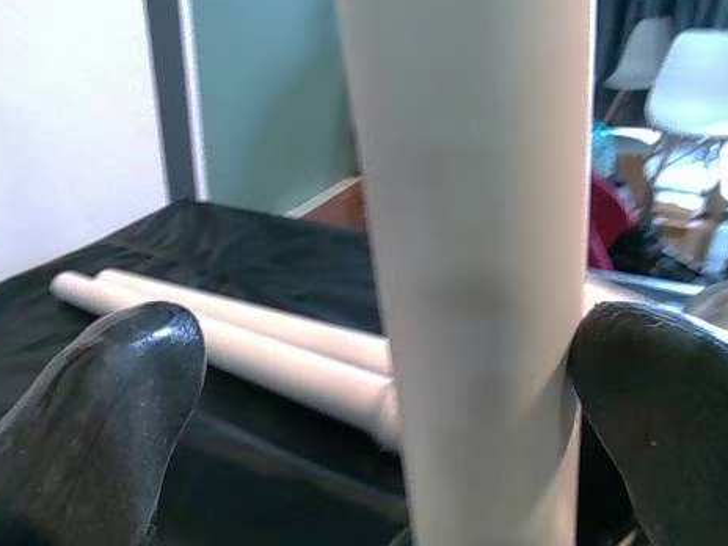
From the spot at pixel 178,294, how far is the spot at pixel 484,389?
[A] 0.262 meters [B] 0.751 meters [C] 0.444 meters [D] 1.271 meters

[C] 0.444 meters

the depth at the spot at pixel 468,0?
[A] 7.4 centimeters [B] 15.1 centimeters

[A] 7.4 centimeters

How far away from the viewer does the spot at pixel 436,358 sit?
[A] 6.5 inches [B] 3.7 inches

[B] 3.7 inches

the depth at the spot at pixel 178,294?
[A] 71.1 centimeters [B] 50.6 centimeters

[B] 50.6 centimeters

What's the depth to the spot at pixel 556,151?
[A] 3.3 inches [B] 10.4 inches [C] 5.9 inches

[A] 3.3 inches

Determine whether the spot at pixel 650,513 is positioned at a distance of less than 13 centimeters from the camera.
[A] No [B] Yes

[B] Yes

